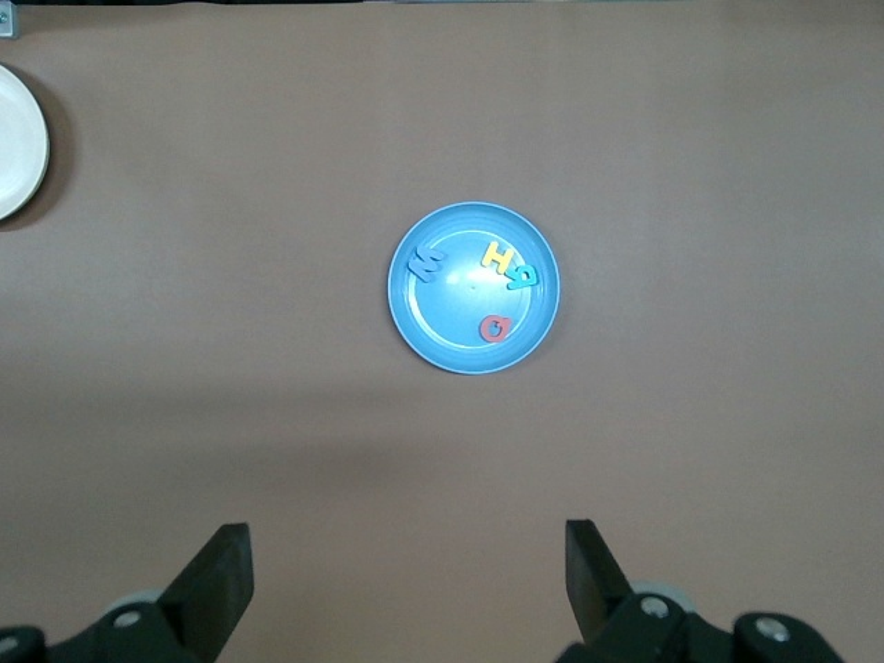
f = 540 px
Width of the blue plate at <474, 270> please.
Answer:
about 0.20m
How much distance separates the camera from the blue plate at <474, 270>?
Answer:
about 0.63m
